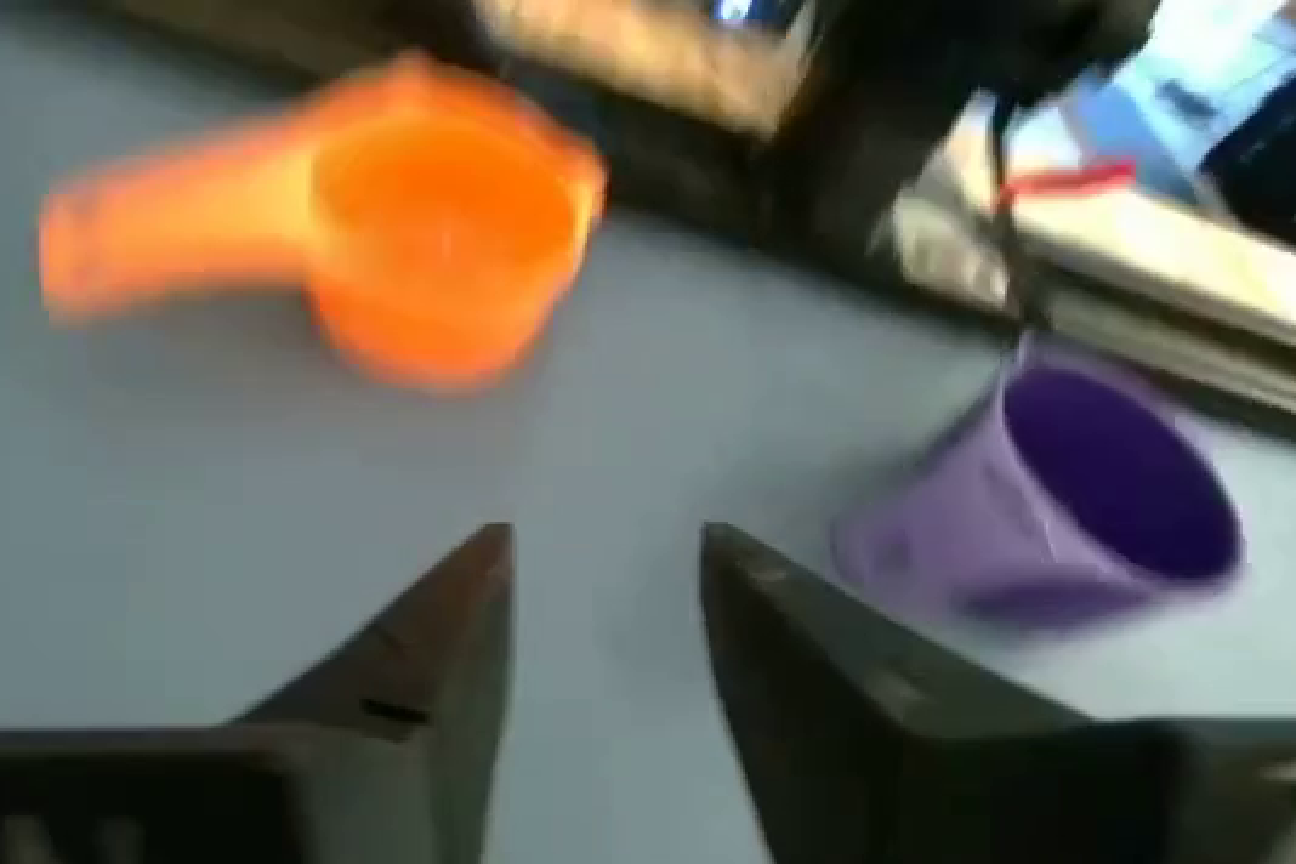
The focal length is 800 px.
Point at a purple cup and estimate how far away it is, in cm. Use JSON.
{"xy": [1056, 525], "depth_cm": 20.1}
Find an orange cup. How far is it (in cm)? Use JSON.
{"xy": [178, 226], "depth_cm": 17.9}
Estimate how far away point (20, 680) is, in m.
0.164
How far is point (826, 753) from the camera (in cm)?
7.3
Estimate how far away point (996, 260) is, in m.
0.325
